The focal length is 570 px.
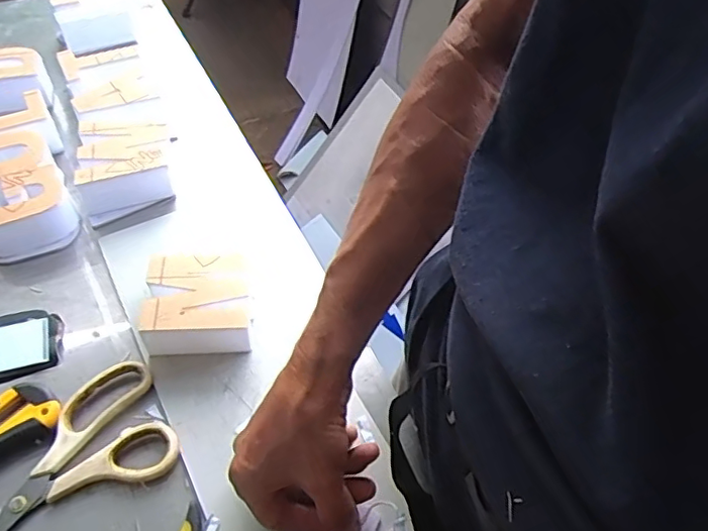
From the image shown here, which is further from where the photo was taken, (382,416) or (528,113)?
(382,416)

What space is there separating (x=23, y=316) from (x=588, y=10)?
0.47m

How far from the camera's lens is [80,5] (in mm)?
683

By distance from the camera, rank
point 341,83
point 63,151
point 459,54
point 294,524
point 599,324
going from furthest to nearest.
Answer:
point 341,83, point 63,151, point 294,524, point 459,54, point 599,324

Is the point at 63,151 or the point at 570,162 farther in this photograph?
the point at 63,151

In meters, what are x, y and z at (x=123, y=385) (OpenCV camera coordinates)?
(-0.184, 0.096, 0.458)

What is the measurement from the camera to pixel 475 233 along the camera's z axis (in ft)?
0.94

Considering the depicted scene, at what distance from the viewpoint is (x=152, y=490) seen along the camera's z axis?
409 mm

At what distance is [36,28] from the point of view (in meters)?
0.72

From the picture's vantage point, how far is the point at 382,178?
14.16 inches

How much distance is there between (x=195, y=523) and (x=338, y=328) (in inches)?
6.93

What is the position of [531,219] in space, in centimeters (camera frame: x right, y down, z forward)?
(8.4, -2.2, 27.1)

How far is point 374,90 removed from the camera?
1.44 metres

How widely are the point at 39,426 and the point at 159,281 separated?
5.27 inches

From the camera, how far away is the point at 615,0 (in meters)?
0.22

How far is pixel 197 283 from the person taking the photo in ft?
1.51

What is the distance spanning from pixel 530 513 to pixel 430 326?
15.7 cm

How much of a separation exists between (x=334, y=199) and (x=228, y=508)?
3.786 feet

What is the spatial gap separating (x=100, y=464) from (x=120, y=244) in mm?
212

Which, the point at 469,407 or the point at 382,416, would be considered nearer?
the point at 469,407

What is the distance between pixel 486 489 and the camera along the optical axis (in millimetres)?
276

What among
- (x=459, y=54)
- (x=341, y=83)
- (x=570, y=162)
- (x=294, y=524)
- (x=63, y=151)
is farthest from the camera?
(x=341, y=83)

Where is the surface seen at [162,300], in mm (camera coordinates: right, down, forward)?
(-150, 27, 447)
